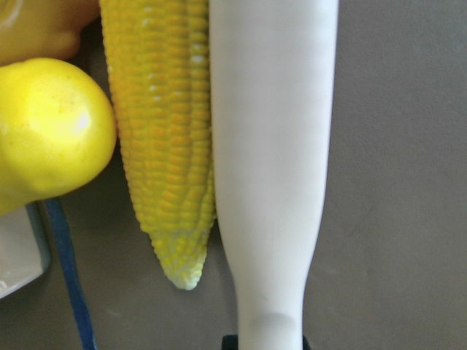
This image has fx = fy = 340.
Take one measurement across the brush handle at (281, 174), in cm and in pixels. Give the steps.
Actual span ≈ 3.4 cm
Edge pixels: (214, 174), (325, 174)
Span in the image = 325 − 214 = 111 px
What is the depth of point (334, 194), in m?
0.168
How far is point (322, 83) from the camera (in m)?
0.095
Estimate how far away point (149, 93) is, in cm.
12.2
